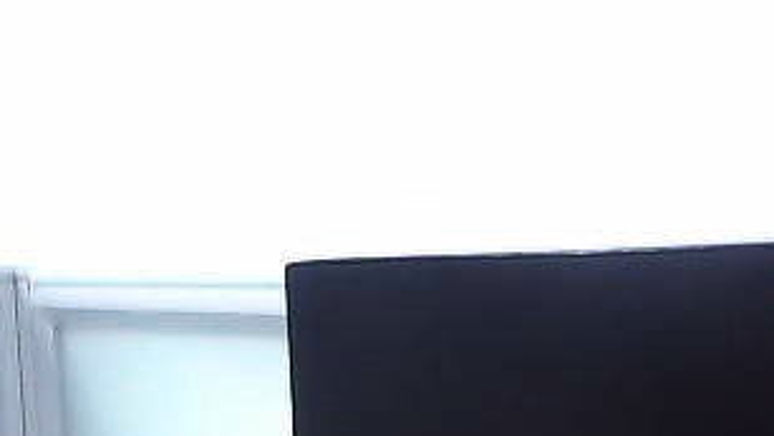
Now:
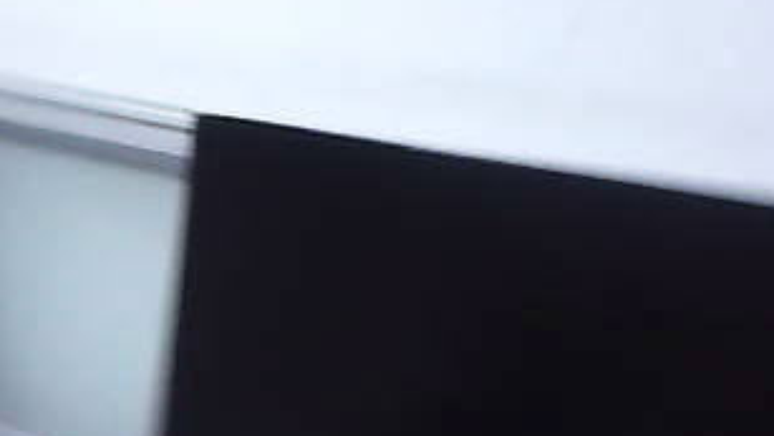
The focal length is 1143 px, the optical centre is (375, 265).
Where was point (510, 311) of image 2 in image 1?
[674, 423]
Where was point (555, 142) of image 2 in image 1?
[700, 221]
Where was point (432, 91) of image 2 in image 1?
[549, 193]
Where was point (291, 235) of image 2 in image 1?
[403, 375]
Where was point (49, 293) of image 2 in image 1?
out of view
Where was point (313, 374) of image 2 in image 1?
out of view
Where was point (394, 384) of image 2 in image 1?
out of view
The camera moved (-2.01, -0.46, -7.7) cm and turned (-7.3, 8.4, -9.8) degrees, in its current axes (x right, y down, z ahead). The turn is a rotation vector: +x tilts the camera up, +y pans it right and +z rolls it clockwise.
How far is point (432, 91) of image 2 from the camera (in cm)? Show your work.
In image 1: (549, 193)
Lens distortion: small
Without the rotation = (549, 193) rotated by (7.3, -8.4, 9.8) degrees = (404, 64)
Shift in x = 404 - 432 = -28 px
Pixels from centre = 404 - 375 = 29 px
Depth = (focal length * move right - pixels from centre * move ahead) / shift = (1143 * (-2.01) - 29 * (-7.7)) / (-28) = (-2297.43 - (-223.3)) / (-28) = -2074.13 / (-28) = 74.1 cm
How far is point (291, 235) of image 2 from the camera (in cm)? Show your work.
In image 1: (403, 375)
Lens distortion: small
Without the rotation = (403, 375) rotated by (7.3, -8.4, 9.8) degrees = (229, 219)
Shift in x = 229 - 291 = -62 px
Pixels from centre = 229 - 375 = -146 px
Depth = (focal length * move right - pixels from centre * move ahead) / shift = (1143 * (-2.01) - (-146) * (-7.7)) / (-62) = (-2297.43 - 1124.2) / (-62) = -3421.63 / (-62) = 55.2 cm
